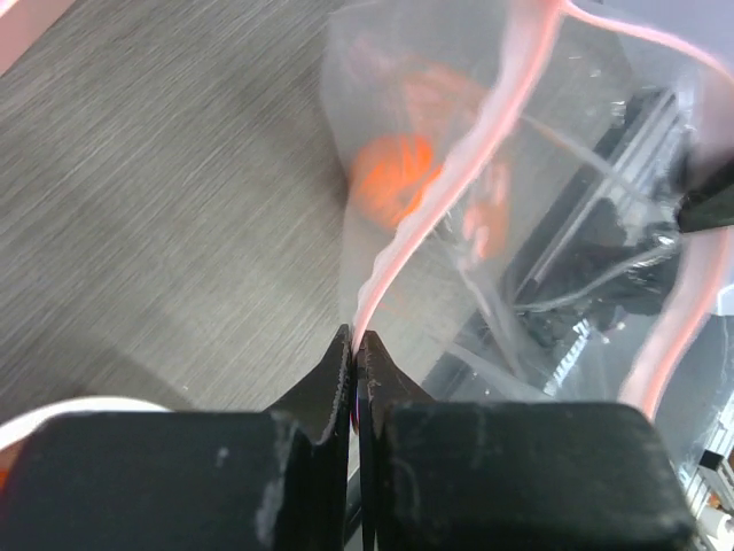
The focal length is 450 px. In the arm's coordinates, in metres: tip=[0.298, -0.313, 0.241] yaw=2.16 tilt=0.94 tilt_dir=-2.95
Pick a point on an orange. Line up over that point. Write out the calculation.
Orange: pixel (393, 169)
Where the gripper would land: (223, 292)
Gap right in the image ≈ 0.135 m
Gap up in the image ≈ 0.102 m
Image right, in the arm's axes = (cos(yaw), sin(yaw)) = (cos(2.16), sin(2.16)) = (-0.556, 0.831)
Image up, in the arm's axes = (-sin(yaw), cos(yaw)) = (-0.831, -0.556)
Move = gap right * image right + gap up * image up = 0.135 * (-0.556, 0.831) + 0.102 * (-0.831, -0.556) = (-0.160, 0.055) m
Target = tip + move = (0.298, -0.313) + (-0.160, 0.055) = (0.138, -0.258) m
Length of the move = sqrt((-0.160)^2 + 0.055^2) = 0.169 m
Lined up before moving (within 0.02 m)? 0.169 >= 0.02, so no
